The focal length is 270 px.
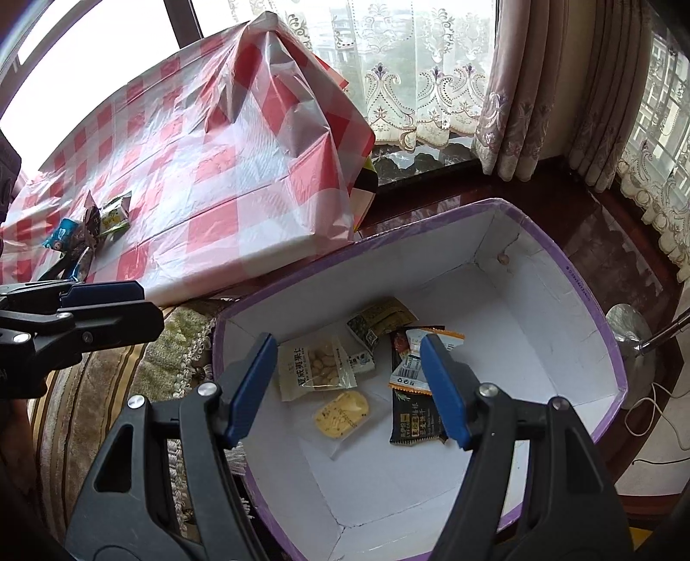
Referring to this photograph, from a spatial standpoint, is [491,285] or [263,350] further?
[491,285]

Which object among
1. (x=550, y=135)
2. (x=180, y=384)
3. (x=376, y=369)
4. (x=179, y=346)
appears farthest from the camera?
(x=550, y=135)

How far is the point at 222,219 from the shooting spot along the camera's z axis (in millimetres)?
222

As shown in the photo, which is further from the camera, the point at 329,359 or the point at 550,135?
the point at 550,135

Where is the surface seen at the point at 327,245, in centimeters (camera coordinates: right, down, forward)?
(-1.7, -1.7, 20.4)

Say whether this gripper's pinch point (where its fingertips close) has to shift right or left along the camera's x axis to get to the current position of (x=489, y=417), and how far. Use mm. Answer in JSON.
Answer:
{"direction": "right", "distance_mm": 40}

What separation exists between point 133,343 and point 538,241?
31.2cm

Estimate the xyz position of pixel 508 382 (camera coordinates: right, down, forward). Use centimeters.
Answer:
(17.8, 12.8, 24.0)

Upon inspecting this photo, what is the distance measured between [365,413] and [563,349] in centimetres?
22.2

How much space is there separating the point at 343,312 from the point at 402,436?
150mm

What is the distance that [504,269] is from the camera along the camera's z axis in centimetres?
27.6

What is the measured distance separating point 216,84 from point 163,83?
0.27m

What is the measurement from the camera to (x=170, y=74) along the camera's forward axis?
0.38 meters

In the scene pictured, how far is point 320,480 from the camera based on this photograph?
209 mm

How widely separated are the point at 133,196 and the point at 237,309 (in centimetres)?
28.4

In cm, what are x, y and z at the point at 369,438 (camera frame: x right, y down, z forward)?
(2.0, 17.4, 23.0)

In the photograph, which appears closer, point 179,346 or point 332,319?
point 179,346

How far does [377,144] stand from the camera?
99.8cm

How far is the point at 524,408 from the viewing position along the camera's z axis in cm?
6.5

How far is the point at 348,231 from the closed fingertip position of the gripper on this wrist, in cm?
11.4

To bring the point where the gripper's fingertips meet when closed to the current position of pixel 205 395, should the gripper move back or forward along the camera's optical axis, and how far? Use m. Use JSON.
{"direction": "back", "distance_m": 0.060}

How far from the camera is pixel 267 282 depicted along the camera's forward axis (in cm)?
21.7

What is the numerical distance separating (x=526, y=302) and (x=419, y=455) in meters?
0.20

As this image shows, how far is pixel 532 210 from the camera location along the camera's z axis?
999mm

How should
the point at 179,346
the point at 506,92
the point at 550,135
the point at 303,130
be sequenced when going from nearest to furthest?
the point at 179,346 → the point at 303,130 → the point at 506,92 → the point at 550,135

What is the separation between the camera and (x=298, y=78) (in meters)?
0.23

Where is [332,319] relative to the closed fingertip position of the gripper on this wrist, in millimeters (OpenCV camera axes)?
(-20, 22, 169)
